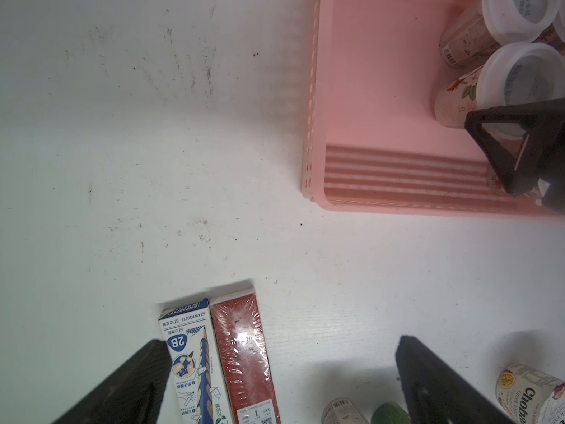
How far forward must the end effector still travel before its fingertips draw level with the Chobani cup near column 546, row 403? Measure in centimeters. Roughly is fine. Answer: Still 10 cm.
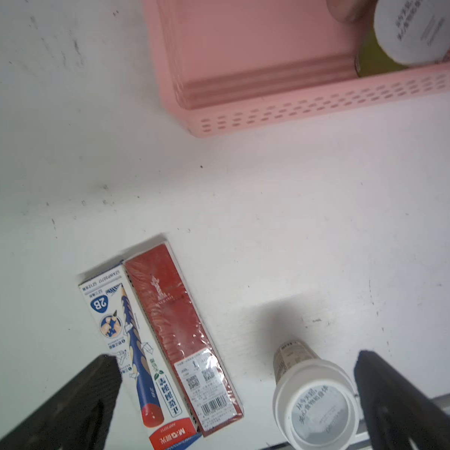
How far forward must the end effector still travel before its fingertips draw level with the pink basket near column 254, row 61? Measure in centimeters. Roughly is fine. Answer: Still 25 cm.
